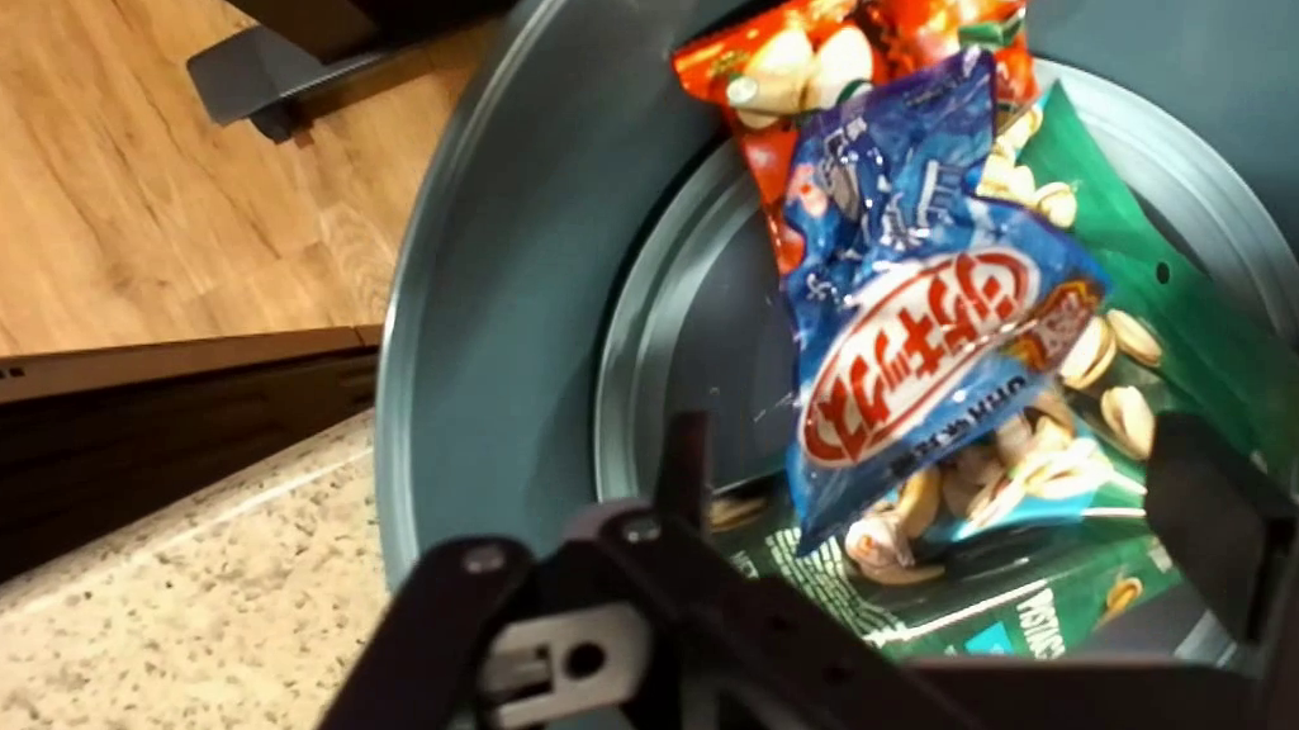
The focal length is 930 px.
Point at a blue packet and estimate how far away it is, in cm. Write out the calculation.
Position in the image: (943, 293)
Endpoints: (801, 125), (966, 444)
Size in the image = sqrt((966 - 801)^2 + (444 - 125)^2) = 359 px
Actual size ≈ 9.0 cm
Depth = focal length * actual size / size in the image = 930 * 9.0 / 359 = 23.3 cm
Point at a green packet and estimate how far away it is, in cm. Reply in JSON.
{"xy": [1033, 584], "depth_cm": 24.2}
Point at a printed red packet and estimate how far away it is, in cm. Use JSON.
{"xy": [858, 33], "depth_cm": 23.5}
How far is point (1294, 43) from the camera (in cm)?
24.6
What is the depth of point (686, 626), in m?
0.096
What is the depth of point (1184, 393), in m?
0.268
